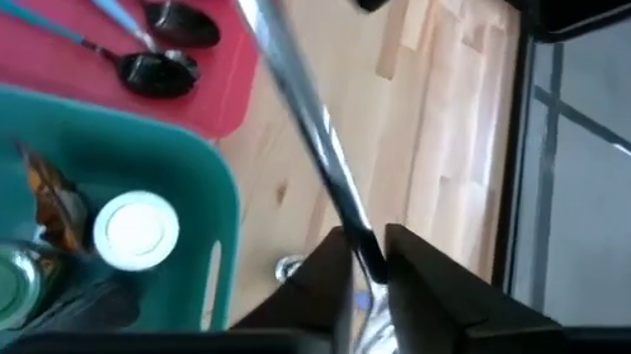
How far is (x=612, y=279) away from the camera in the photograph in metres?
1.859

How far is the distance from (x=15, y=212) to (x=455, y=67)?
0.473 meters

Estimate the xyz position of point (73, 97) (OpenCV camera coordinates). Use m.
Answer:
(-0.192, -0.064, 0.338)

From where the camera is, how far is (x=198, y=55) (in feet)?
1.253

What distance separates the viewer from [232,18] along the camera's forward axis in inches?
15.83

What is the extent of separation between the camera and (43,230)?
31.3 centimetres

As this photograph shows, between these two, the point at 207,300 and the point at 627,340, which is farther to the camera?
the point at 207,300

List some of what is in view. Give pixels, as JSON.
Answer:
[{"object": "thin metal utensil", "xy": [315, 131]}]

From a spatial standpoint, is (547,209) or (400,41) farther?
(547,209)

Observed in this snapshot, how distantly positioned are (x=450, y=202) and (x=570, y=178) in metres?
1.743

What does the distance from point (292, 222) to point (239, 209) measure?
0.472 feet

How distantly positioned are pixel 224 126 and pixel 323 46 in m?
0.143

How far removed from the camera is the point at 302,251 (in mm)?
394

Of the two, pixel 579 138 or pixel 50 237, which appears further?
pixel 579 138

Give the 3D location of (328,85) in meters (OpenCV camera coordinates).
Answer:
(0.014, -0.096, 0.436)

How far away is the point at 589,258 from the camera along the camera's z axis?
1.825 m

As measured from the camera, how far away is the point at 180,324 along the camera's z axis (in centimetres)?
30.8

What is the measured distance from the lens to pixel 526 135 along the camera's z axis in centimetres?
52.6
